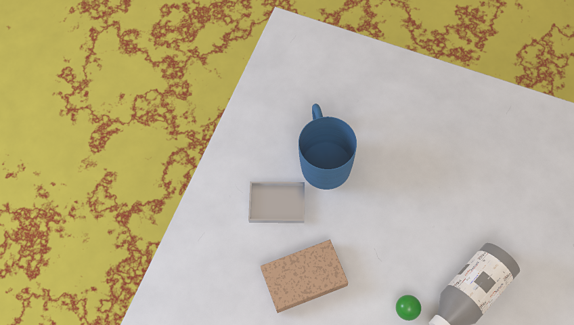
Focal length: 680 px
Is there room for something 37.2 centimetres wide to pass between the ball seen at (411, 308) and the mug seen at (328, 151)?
No.
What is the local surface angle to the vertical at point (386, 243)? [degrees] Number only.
90
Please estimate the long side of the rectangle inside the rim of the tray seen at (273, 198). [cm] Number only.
7.3
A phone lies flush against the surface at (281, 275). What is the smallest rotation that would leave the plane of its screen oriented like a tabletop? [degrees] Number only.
0
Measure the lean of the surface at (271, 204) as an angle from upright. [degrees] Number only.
90
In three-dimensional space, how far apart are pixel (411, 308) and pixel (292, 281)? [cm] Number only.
15.9
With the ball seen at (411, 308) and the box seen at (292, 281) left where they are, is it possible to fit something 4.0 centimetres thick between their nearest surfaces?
Yes.
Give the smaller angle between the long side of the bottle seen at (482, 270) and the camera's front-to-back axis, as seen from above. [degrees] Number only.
49
